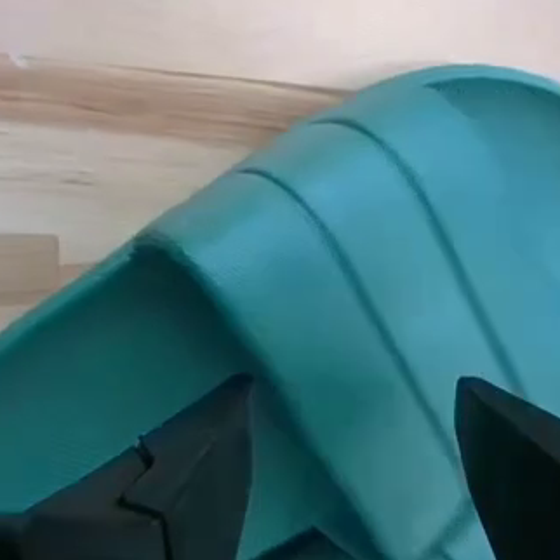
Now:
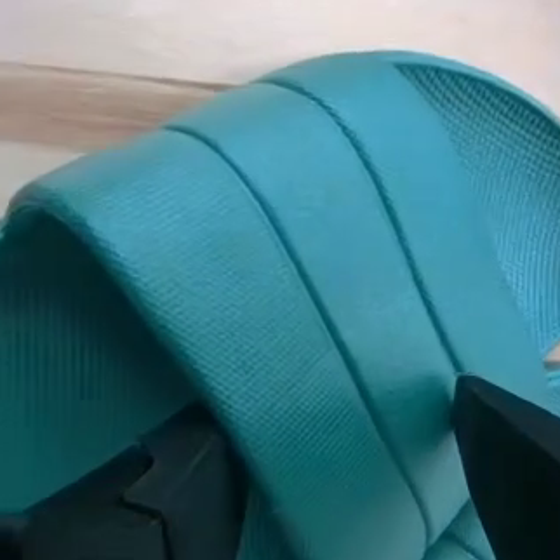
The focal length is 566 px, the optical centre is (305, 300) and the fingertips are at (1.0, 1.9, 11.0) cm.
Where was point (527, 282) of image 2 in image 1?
out of view
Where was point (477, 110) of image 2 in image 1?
[533, 116]
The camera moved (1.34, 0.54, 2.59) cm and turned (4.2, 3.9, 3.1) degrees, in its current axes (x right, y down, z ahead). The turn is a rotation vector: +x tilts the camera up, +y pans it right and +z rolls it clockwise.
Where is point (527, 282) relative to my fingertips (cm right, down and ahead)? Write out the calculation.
Same point in image 1: out of view, so can't triangulate
Depth by eye ≈ 14.7 cm
Right of the camera = (x - centre x) × depth / focal length = (527 - 305) × 14.7 / 566 = 5.8 cm
Down from the camera = (y - centre y) × depth / focal length = (282 - 300) × 14.7 / 566 = -0.5 cm
From the fingertips = (right, down, depth) - fingertips = (5.8, -0.5, 14.7) - (1.0, 1.9, 11.0) = (4.8, -2.4, 3.7) cm
Between the fingers? no
